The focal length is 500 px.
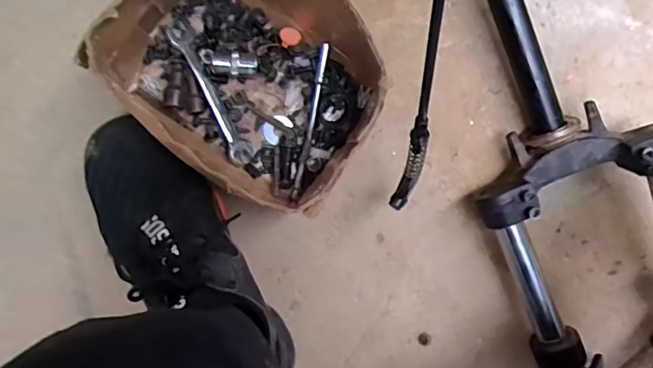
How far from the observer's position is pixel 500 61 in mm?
472

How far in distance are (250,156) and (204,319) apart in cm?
18.7

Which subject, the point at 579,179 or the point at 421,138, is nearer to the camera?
the point at 421,138

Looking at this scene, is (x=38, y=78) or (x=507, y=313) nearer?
(x=38, y=78)

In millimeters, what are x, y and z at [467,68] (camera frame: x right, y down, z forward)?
(131, -107, 465)

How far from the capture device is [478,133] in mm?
470

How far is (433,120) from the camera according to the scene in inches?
18.21

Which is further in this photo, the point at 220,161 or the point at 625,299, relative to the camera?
the point at 625,299

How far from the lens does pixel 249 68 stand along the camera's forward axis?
1.429 feet

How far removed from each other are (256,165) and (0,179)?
0.220 m

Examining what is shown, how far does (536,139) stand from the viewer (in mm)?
455

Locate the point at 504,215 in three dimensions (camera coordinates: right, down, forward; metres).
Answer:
(0.156, 0.028, 0.438)

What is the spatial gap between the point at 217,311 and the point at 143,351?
0.067 m

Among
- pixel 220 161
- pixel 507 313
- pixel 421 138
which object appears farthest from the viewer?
pixel 507 313

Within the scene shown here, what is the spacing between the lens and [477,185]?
18.90 inches

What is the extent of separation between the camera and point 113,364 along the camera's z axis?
22.7cm

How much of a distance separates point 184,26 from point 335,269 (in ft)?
0.850

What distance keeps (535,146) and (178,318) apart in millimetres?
338

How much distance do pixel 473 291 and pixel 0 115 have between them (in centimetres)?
46.0

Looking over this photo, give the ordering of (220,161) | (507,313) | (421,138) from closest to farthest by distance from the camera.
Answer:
(421,138) → (220,161) → (507,313)

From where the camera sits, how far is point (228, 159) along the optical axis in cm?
44.6

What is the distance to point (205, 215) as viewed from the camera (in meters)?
0.397

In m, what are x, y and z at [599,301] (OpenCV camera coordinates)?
(0.272, 0.117, 0.500)
